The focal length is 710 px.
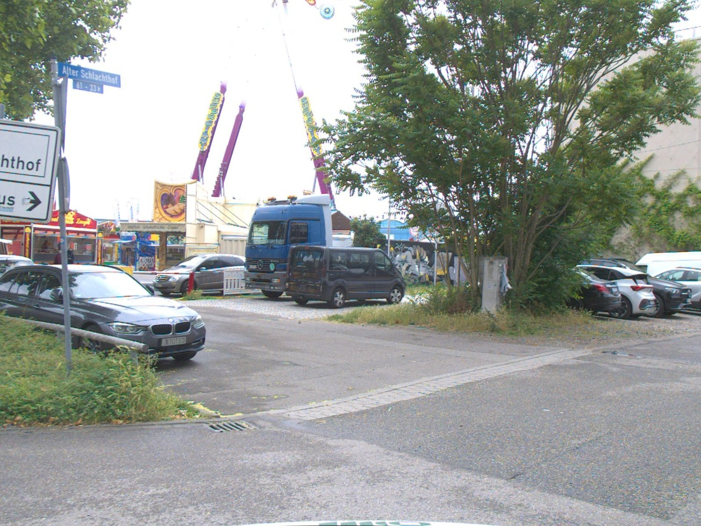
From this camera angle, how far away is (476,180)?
1654cm

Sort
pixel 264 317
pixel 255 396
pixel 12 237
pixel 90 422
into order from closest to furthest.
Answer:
pixel 90 422 < pixel 255 396 < pixel 264 317 < pixel 12 237

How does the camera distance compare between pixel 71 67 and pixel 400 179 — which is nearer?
pixel 71 67

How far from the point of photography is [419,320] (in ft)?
54.8

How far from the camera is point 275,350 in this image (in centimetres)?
1237

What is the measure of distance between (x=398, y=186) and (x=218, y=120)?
188 feet

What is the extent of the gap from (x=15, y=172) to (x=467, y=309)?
1215 centimetres

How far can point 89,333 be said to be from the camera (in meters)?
8.57

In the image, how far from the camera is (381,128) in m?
15.6

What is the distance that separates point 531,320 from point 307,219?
36.7ft

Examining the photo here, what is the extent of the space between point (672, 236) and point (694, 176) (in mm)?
3419

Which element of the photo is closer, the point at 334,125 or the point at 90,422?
the point at 90,422

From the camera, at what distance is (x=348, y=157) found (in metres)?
16.9

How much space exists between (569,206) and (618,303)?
313 centimetres

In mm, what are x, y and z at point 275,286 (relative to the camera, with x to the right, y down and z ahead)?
(-2710, 813, 25426)

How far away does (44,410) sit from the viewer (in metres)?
7.00

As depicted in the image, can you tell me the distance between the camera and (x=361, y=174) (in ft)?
56.5

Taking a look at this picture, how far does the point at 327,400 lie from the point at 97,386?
2.67 meters

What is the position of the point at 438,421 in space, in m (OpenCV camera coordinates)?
(0.92, 1.57, 7.43)

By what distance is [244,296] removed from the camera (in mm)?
27801

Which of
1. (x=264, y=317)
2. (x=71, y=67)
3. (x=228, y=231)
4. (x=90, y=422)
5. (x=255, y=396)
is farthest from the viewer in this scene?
(x=228, y=231)

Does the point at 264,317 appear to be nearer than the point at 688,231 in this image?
Yes

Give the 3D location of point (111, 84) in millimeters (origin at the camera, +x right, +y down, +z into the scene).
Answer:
(-2754, -1956, 8072)
